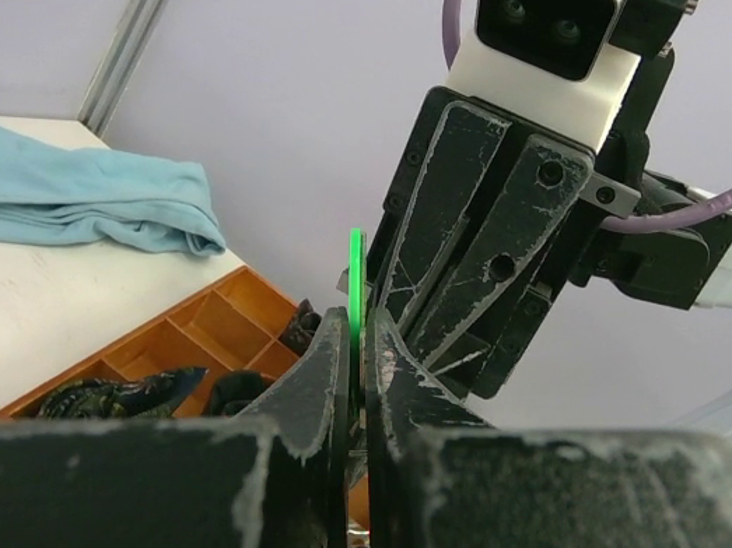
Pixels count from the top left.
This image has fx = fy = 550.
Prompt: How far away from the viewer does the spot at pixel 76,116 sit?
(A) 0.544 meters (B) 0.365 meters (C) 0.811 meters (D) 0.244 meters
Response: C

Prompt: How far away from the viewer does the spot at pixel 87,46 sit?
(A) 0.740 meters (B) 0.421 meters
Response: A

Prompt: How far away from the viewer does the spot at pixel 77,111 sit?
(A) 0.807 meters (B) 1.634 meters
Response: A

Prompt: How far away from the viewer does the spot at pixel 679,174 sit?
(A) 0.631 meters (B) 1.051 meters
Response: A

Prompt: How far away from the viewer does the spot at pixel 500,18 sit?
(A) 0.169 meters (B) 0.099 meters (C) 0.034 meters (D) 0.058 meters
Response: A

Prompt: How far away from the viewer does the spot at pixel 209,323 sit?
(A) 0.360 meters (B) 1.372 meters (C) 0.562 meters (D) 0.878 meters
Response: C

